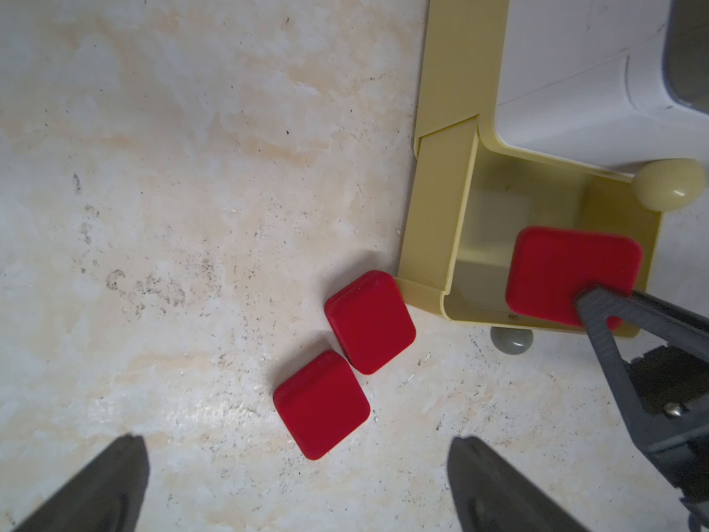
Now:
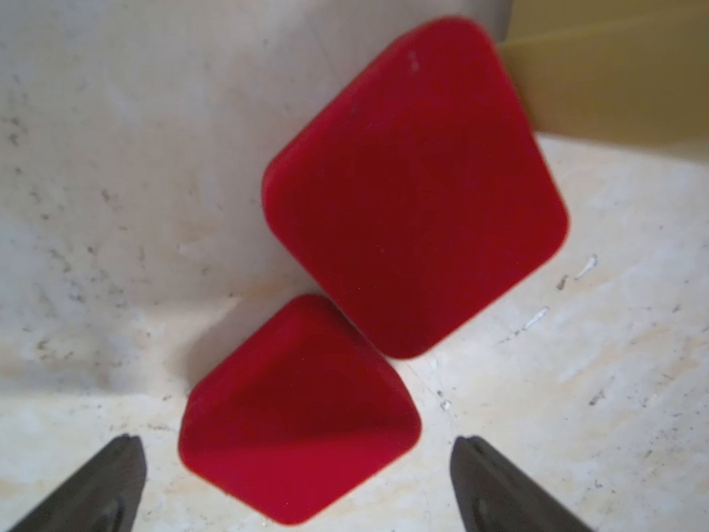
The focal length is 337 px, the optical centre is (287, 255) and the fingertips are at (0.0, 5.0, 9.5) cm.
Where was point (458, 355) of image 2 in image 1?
[381, 390]
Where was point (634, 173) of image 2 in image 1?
[438, 323]
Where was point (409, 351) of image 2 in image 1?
[369, 371]
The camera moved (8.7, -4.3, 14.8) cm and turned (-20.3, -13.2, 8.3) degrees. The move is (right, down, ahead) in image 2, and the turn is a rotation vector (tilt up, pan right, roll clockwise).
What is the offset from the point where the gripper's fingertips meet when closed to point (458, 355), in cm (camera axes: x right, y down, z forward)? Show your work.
In image 1: (381, 390)
Lens distortion: small, but non-square pixels can throw off triangulation
Depth ~ 11.8 cm
Right of the camera ~ 6.0 cm
Down from the camera ~ 3.2 cm
Offset = (right, down, depth) - fingertips = (6.0, 3.2, 11.8) - (0.0, 5.0, 9.5) = (6.0, -1.8, 2.3) cm
Between the fingers? no
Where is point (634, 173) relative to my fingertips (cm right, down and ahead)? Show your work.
In image 1: (438, 323)
Lens distortion: small
Without the rotation = (438, 323) rotated by (20.3, 13.2, -8.3) degrees = (546, 171)
Disparity in x = 546 - 634 = -88 px
Pixels from centre = 546 - 287 = 259 px
Depth = (focal length * move right - pixels from centre * move ahead) / disparity = (337 * 8.7 - 259 * 14.8) / (-88) = (2931.9 - 3833.2) / (-88) = -901.3 / (-88) = 10.2 cm
Right of the camera = (x - centre x) * depth / focal length = (634 - 287) * 10.2 / 337 = 10.5 cm
Down from the camera = (y - centre y) * depth / focal length = (173 - 255) * 10.2 / 337 = -2.5 cm
Offset = (right, down, depth) - fingertips = (10.5, -2.5, 10.2) - (0.0, 5.0, 9.5) = (10.5, -7.5, 0.7) cm
Between the fingers? no
